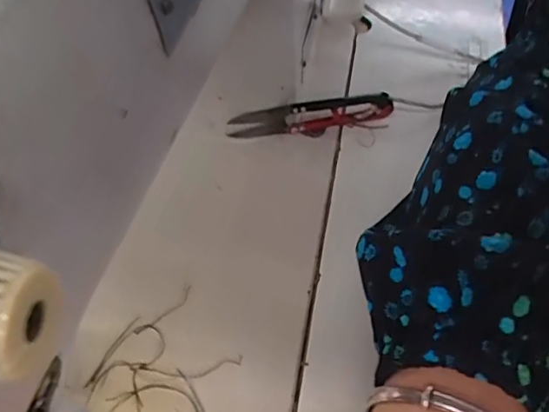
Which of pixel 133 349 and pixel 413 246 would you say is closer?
pixel 413 246

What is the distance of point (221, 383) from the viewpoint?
0.279 meters

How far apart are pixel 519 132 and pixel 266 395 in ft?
0.566

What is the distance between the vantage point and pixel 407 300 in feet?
0.788

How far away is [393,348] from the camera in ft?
0.774

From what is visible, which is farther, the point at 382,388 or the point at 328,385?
the point at 328,385

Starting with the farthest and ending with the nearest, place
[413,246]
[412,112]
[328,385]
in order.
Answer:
[412,112], [328,385], [413,246]

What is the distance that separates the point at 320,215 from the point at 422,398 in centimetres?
14.6

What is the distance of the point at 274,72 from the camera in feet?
1.112

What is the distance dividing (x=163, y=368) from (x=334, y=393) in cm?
8.3

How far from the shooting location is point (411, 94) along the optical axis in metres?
0.464

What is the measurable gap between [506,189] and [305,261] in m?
0.116

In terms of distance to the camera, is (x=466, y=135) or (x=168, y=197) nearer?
(x=466, y=135)

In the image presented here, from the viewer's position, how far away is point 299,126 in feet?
1.217

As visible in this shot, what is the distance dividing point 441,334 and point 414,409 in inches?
1.20

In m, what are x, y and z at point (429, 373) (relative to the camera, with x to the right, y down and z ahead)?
(0.058, 0.062, 0.215)

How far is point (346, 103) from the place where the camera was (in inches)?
14.57

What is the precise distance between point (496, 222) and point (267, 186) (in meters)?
0.149

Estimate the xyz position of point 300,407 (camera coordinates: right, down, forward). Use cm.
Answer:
(1.3, 9.5, 27.5)

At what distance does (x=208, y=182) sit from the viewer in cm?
35.2

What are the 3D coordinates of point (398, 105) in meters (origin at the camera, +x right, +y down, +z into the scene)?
(0.081, -0.065, 0.377)

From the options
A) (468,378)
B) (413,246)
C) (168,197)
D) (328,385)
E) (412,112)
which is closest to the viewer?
(468,378)

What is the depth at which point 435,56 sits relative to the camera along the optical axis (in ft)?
1.405
